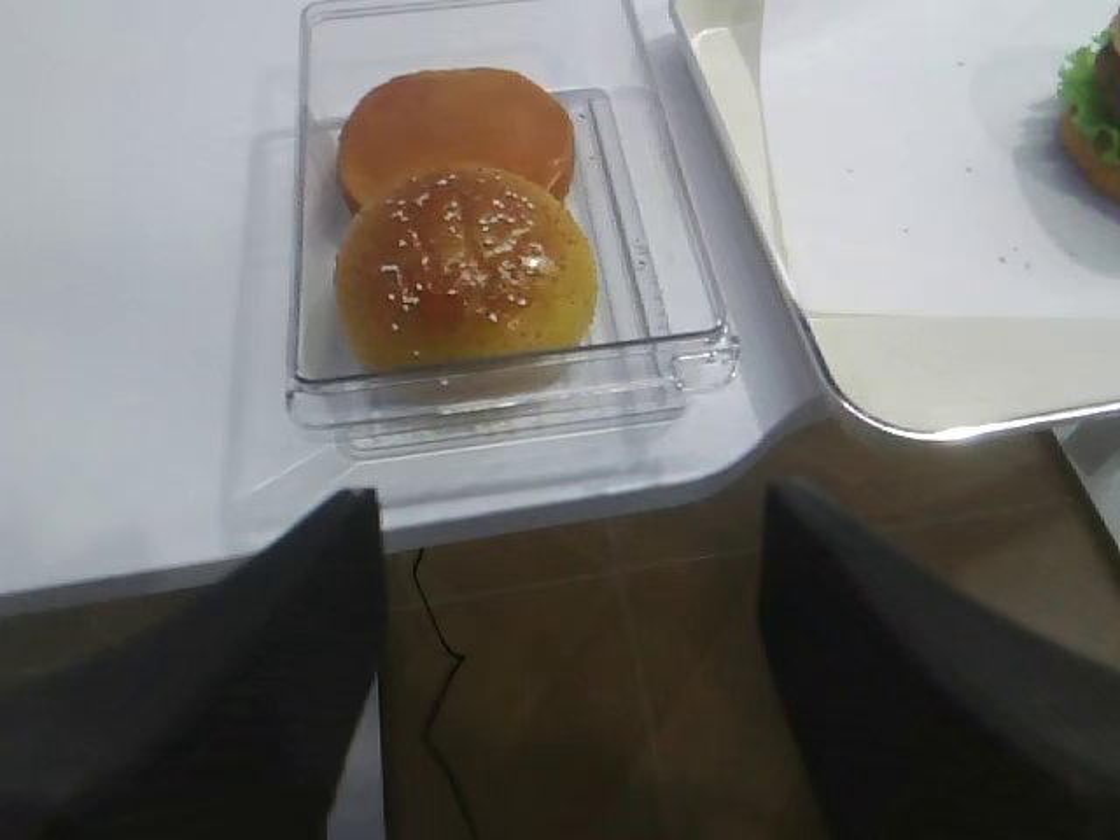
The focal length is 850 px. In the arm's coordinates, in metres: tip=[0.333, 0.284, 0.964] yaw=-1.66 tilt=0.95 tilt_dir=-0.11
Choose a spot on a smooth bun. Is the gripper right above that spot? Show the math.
Smooth bun: pixel (455, 132)
Where the gripper would land: (552, 760)
Gap right in the image ≈ -0.038 m
Gap up in the image ≈ 0.231 m
Image right, in the arm's axes = (cos(yaw), sin(yaw)) = (cos(-1.66), sin(-1.66)) = (-0.089, -0.996)
Image up, in the arm's axes = (-sin(yaw), cos(yaw)) = (0.996, -0.089)
Move = gap right · image right + gap up · image up = -0.038 · (-0.089, -0.996) + 0.231 · (0.996, -0.089) = (0.233, 0.017) m
New position = tip + move = (0.333, 0.284) + (0.233, 0.017) = (0.566, 0.301) m
Length of the move = √(0.233² + 0.017²) = 0.234 m
Lined up (within 0.02 m)? 0.234 ≥ 0.02, so no
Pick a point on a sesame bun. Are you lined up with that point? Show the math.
Sesame bun: pixel (462, 265)
Where the gripper would land: (552, 760)
Gap right in the image ≈ -0.028 m
Gap up in the image ≈ 0.138 m
Image right, in the arm's axes = (cos(yaw), sin(yaw)) = (cos(-1.66), sin(-1.66)) = (-0.089, -0.996)
Image up, in the arm's axes = (-sin(yaw), cos(yaw)) = (0.996, -0.089)
Move = gap right · image right + gap up · image up = -0.028 · (-0.089, -0.996) + 0.138 · (0.996, -0.089) = (0.140, 0.016) m
New position = tip + move = (0.333, 0.284) + (0.140, 0.016) = (0.473, 0.300) m
Length of the move = √(0.140² + 0.016²) = 0.141 m
Lined up (within 0.02 m)? 0.141 ≥ 0.02, so no
